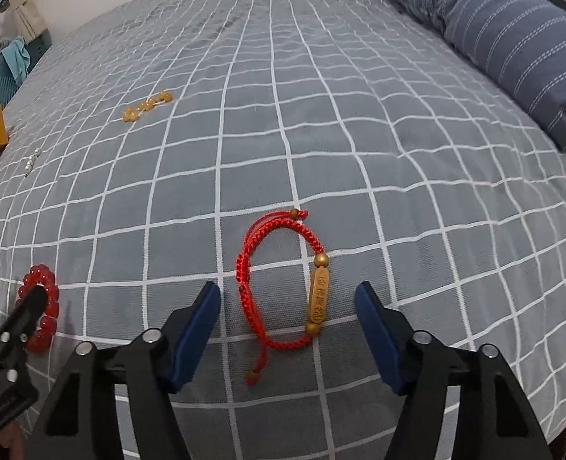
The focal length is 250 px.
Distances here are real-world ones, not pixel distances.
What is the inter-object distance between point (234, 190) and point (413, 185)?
0.408ft

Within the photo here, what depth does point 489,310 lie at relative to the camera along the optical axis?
0.12 meters

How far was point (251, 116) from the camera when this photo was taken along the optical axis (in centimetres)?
19.6

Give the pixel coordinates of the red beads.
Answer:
(53,308)

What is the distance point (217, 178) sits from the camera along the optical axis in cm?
16.4

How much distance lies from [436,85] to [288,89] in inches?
7.07

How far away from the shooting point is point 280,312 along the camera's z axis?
0.420ft

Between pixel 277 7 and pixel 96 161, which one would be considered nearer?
pixel 96 161

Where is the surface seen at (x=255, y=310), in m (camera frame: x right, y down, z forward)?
(-0.015, 0.042, 0.126)

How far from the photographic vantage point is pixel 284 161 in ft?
0.56

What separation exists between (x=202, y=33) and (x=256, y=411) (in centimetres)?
54.4

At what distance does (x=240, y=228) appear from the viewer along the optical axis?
148mm

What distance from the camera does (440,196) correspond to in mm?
154

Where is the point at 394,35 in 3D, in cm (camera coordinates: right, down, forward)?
(20.7, -36.7, 33.2)

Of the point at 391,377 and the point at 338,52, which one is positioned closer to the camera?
the point at 391,377

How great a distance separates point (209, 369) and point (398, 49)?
0.45 meters

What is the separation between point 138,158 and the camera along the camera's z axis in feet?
0.59

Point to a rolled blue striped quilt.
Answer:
(509, 36)

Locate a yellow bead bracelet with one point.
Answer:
[144, 105]

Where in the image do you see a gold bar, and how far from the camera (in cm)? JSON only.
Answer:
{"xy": [320, 295], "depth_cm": 12.7}

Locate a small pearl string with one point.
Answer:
[32, 162]

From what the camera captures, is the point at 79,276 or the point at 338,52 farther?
the point at 338,52
